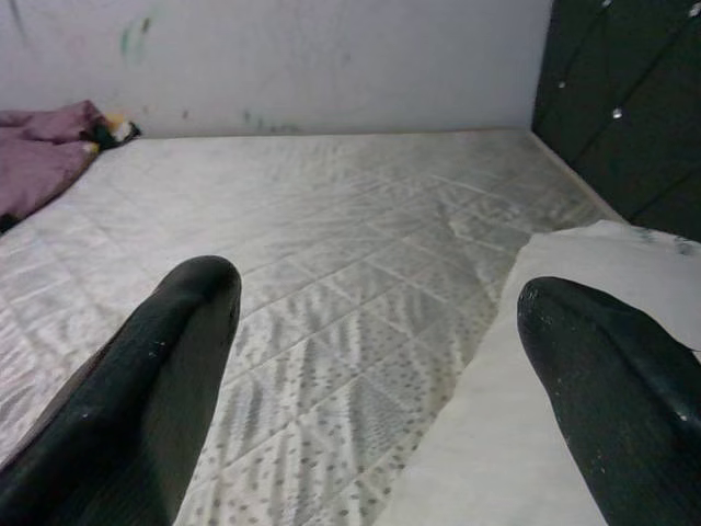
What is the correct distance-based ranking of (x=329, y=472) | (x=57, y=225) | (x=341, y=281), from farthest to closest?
(x=57, y=225)
(x=341, y=281)
(x=329, y=472)

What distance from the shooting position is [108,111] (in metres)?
1.282

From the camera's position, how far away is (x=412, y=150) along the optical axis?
1.164 metres

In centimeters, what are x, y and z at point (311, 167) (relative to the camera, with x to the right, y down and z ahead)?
(-10.0, -23.3, 109.6)

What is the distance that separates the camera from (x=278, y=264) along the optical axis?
0.753m

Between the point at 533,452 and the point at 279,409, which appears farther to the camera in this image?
the point at 279,409

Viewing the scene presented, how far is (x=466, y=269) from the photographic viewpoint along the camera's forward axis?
0.729 metres

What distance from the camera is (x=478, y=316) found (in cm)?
63.5

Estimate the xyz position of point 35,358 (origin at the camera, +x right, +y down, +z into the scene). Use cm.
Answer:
(-41.8, 12.8, 58.9)

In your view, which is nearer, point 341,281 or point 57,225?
point 341,281

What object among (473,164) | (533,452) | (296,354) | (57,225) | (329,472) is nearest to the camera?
(533,452)

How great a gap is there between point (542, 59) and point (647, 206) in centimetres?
59.0

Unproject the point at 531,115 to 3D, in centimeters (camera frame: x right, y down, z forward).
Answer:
(50.1, -41.0, 124.5)

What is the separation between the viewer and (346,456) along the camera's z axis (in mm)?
459

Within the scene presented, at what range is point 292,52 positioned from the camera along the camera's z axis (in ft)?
3.934

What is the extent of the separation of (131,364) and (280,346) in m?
0.542

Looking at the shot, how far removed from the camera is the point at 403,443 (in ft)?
1.543

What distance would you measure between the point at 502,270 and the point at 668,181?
29.8cm

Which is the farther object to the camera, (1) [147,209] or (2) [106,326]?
(1) [147,209]

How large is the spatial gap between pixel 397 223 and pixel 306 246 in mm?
184

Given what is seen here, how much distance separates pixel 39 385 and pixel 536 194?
91.3 centimetres

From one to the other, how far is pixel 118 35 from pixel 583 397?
1.445 meters

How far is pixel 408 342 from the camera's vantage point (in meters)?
0.593
